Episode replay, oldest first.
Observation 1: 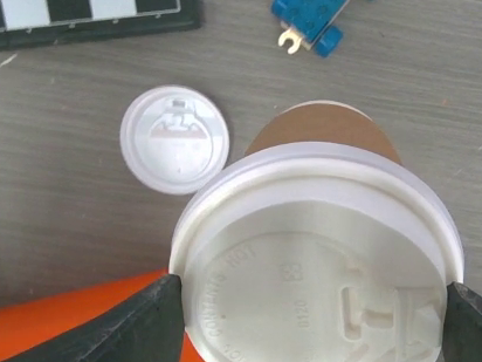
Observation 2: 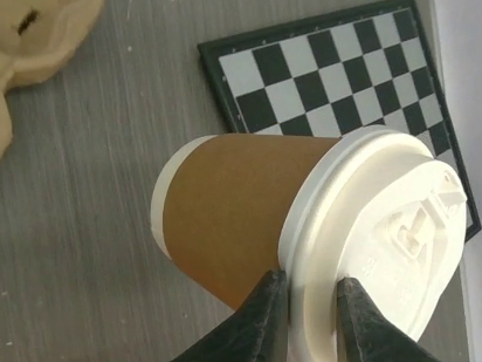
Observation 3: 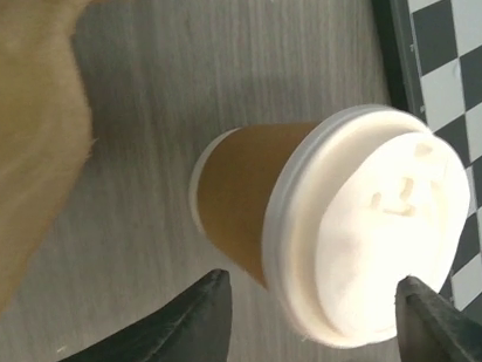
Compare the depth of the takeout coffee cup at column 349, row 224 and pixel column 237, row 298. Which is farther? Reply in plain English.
Pixel column 237, row 298 sits farther back.
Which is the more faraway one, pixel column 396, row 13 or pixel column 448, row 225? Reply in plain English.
Pixel column 396, row 13 is more distant.
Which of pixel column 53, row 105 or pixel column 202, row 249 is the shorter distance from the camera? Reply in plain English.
Pixel column 53, row 105 sits closer.
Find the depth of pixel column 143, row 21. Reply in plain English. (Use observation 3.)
The camera is 8.6 inches from pixel column 143, row 21.
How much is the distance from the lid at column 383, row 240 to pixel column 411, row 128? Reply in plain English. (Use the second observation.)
It comes to 18.5 inches.
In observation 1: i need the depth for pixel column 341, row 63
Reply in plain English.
Roughly 17.9 inches.
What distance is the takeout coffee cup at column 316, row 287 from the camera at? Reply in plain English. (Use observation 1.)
Looks like 5.2 inches.
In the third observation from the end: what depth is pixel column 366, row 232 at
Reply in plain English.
Pixel column 366, row 232 sits about 4.8 inches away.
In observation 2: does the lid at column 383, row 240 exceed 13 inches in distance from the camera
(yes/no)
No.
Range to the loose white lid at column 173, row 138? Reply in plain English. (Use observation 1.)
Somewhere near 18.3 inches.
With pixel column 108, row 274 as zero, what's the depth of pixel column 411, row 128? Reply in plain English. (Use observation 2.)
6.9 inches.
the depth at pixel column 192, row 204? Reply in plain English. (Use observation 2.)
Around 7.3 inches.
